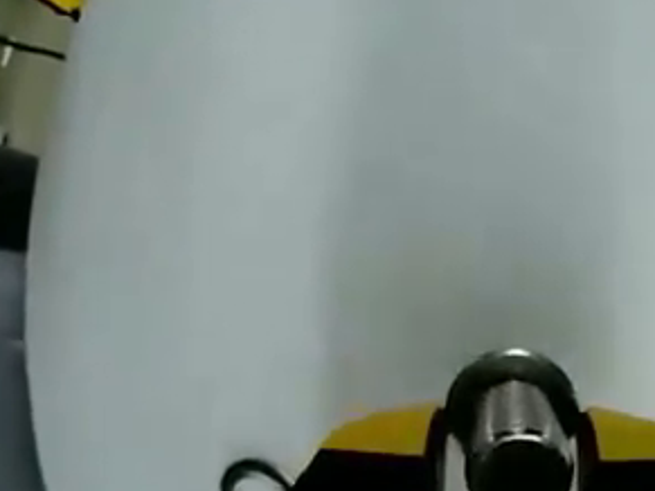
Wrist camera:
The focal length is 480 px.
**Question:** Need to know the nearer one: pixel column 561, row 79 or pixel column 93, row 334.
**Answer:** Pixel column 561, row 79 is closer.

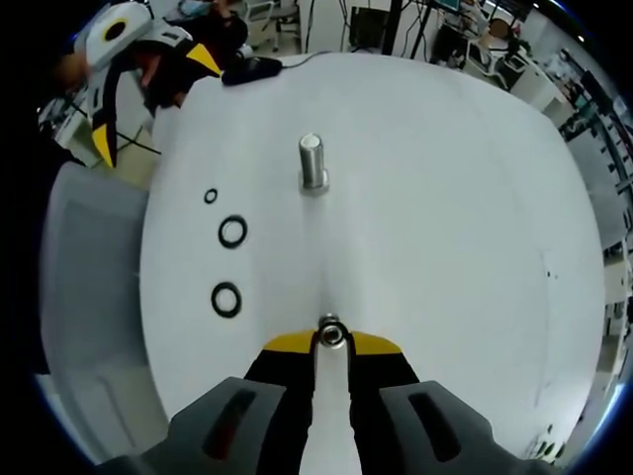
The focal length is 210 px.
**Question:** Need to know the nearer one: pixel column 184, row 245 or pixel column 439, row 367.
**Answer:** Pixel column 439, row 367 is closer.

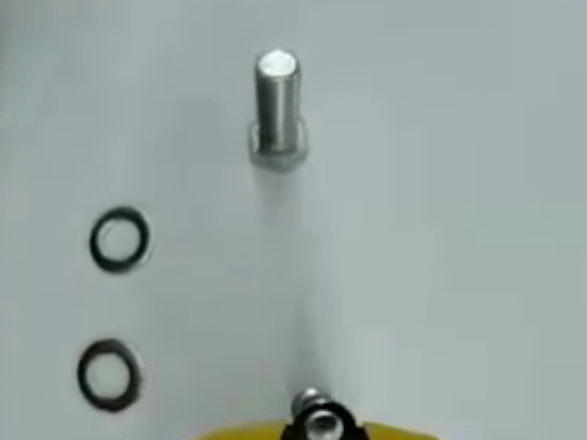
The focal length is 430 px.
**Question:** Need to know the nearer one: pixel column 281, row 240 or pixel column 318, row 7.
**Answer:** Pixel column 281, row 240 is closer.

